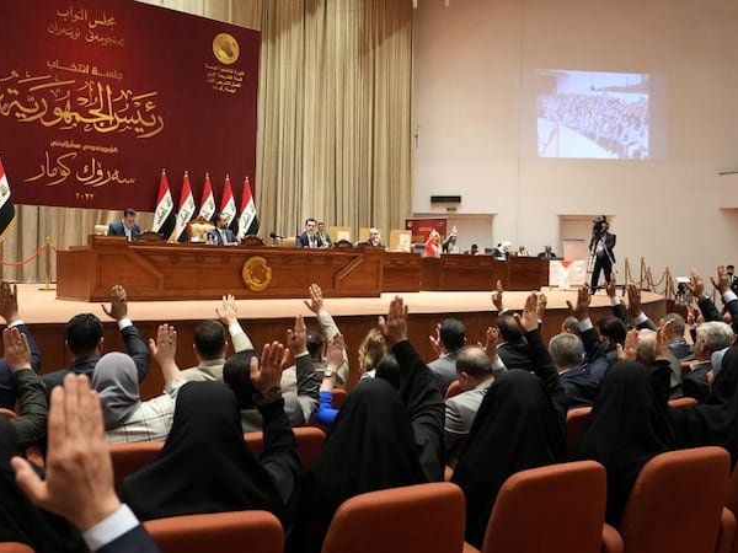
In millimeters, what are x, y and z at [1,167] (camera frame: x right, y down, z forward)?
(-4658, -1382, 8881)

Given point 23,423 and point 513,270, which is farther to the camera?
point 513,270

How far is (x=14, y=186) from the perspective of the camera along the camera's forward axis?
32.2 ft

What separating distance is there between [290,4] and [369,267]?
785 centimetres

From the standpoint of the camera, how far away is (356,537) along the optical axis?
1.68m

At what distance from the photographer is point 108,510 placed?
0.94 metres

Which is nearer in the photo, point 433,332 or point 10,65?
point 433,332

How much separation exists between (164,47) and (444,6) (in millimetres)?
7999

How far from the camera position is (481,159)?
1690 centimetres

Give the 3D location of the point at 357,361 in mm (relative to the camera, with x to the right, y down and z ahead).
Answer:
(-103, 734, 6171)

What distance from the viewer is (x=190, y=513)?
168 centimetres

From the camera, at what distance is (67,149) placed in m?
10.3

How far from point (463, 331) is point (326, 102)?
1204 centimetres

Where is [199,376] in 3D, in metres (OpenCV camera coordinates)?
(-0.67, 0.40, 2.82)

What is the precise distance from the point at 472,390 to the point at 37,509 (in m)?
1.71

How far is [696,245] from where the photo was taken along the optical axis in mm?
17486

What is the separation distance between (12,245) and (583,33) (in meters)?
13.1

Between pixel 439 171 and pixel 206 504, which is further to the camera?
pixel 439 171

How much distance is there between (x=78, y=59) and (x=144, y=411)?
9.38m

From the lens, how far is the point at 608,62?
16960 mm

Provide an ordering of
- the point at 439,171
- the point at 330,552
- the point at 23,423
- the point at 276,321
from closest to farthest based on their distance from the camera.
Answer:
the point at 330,552 < the point at 23,423 < the point at 276,321 < the point at 439,171

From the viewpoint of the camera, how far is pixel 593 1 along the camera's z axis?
16990 millimetres

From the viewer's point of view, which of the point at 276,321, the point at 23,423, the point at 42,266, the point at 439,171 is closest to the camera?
the point at 23,423
